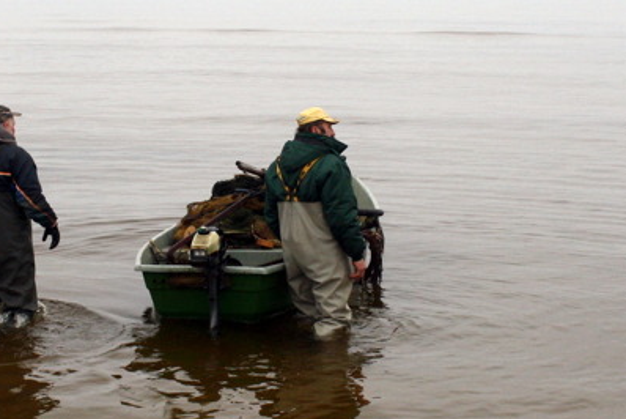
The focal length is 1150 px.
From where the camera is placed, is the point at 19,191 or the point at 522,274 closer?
the point at 19,191

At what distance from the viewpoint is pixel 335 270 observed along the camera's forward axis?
874cm

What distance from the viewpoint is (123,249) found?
12.0m

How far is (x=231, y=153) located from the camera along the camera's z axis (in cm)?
1782

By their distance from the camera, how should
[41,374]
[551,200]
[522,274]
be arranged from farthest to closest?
[551,200], [522,274], [41,374]

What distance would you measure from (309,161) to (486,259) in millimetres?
3734

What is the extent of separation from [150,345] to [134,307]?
44.4 inches

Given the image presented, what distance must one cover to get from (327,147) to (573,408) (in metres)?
2.53

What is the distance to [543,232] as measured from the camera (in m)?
12.7

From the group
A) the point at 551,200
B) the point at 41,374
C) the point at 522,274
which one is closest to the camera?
the point at 41,374

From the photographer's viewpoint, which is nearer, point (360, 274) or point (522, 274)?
point (360, 274)

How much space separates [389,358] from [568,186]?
7.21 meters

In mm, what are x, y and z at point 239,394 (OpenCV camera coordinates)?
(-493, 1246, 7781)

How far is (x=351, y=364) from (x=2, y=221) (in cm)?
275

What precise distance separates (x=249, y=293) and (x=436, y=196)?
20.7 feet

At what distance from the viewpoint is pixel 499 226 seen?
1306 centimetres

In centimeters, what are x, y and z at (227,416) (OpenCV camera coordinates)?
(-55, 133, 739)

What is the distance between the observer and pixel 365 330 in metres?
9.33

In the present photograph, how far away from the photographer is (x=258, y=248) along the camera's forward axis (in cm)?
950

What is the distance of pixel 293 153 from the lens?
27.7ft

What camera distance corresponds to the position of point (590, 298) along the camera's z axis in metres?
10.1

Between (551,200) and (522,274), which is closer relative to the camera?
(522,274)

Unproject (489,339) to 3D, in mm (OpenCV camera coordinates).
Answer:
(1391, 1020, 9104)
